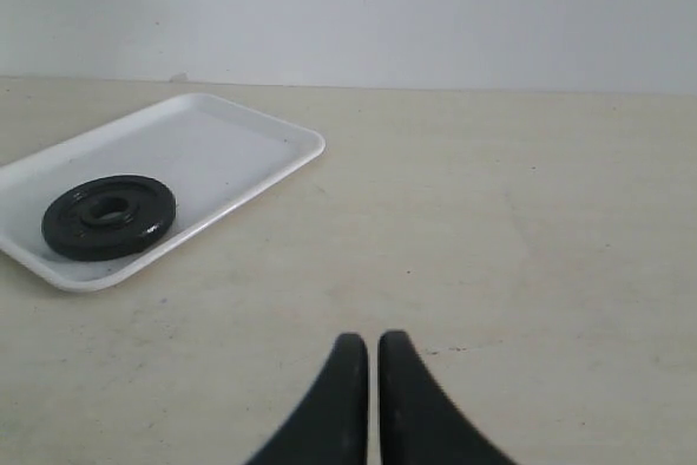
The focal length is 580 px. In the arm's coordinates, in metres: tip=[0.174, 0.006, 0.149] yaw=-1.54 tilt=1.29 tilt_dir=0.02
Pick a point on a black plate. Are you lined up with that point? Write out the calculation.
Black plate: at (107, 216)
Where the gripper would land if lowered vertically: below the image
Offset right in the image ≈ -0.194 m
Offset up in the image ≈ 0.283 m
Image right, in the arm's axes = (cos(yaw), sin(yaw)) = (cos(-1.54), sin(-1.54)) = (0.031, -1.000)
Image up, in the arm's axes = (-sin(yaw), cos(yaw)) = (1.000, 0.031)
Move = offset right × image right + offset up × image up = -0.194 × (0.031, -1.000) + 0.283 × (1.000, 0.031) = (0.277, 0.203) m
Goal = tip + move = (0.174, 0.006) + (0.277, 0.203) = (0.451, 0.209) m
Length of the move = √(0.277² + 0.203²) = 0.343 m
Lined up (within 0.02 m)? 0.343 ≥ 0.02, so no
